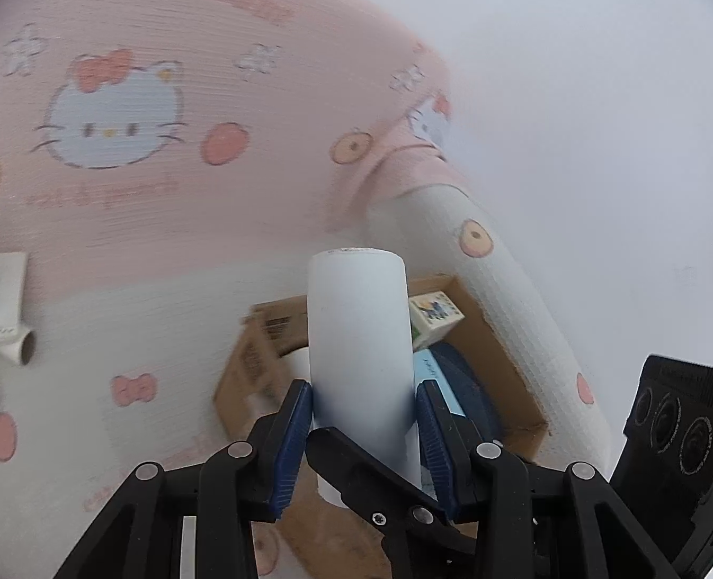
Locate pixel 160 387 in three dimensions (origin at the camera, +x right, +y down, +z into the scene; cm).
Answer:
(-22.8, 11.0, 31.7)

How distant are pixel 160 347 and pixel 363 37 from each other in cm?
49.9

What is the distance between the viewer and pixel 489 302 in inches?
16.56

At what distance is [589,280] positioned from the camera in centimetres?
48.5

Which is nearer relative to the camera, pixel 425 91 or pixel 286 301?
pixel 286 301

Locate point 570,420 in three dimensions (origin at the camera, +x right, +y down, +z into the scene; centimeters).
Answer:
(28.3, 17.3, 34.1)

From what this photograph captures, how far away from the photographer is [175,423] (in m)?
0.305

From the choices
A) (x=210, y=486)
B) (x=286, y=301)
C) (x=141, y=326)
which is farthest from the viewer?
(x=141, y=326)

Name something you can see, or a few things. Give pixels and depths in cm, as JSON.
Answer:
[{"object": "cardboard box", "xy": [503, 377], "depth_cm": 39.9}, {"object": "white roll", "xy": [358, 335], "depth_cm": 11.5}]

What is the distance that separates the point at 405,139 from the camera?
1.641 feet

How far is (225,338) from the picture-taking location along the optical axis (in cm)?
40.1

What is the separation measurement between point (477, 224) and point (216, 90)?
41.7 cm

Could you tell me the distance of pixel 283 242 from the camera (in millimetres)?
534

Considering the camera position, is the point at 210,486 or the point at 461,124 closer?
the point at 210,486

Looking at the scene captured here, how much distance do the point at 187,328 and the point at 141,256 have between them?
5.11 inches

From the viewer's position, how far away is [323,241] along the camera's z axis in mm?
550

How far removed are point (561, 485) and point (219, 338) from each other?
0.407 meters

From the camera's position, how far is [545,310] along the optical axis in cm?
42.3
